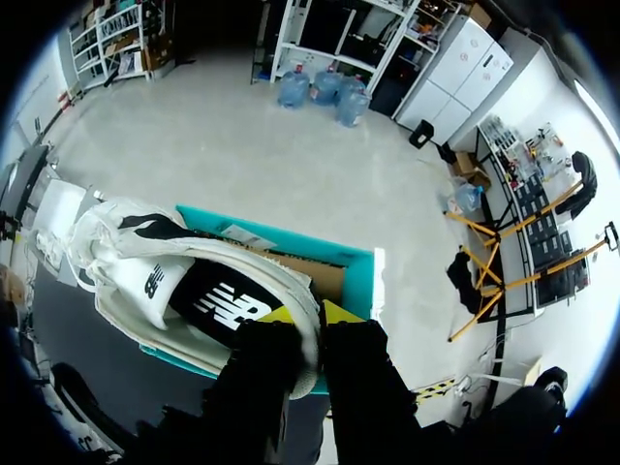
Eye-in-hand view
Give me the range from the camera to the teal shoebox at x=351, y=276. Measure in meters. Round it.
About 0.5 m
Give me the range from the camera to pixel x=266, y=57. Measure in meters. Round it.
About 2.1 m
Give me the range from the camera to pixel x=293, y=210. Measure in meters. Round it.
About 1.4 m
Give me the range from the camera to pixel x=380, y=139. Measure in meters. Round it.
About 2.1 m
